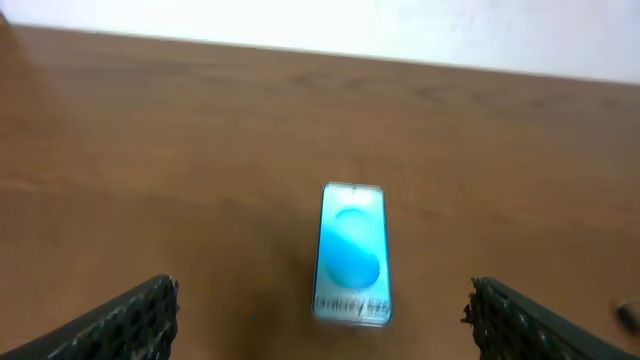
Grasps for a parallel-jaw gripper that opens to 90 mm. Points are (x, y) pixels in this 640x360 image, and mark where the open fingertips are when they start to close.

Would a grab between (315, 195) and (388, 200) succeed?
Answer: No

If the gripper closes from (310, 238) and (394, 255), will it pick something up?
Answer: Yes

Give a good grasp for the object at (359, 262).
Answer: [[307, 242], [396, 252]]

